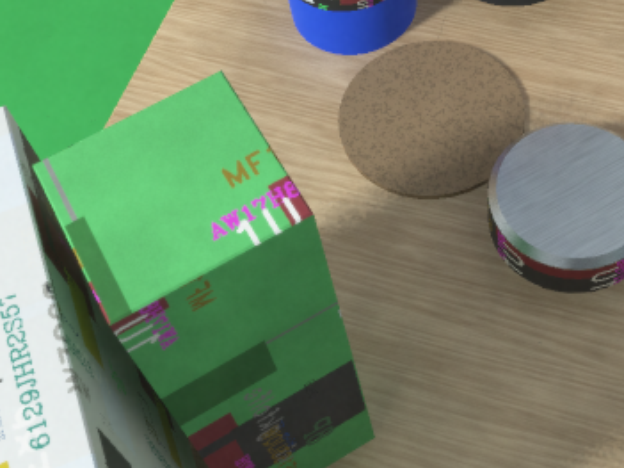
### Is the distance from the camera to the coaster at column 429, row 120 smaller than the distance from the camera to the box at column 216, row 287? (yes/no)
no

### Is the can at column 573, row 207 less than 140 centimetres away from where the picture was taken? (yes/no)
yes

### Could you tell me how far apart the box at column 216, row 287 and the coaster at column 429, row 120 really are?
approximately 28.8 centimetres

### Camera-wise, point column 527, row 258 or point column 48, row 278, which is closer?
point column 48, row 278

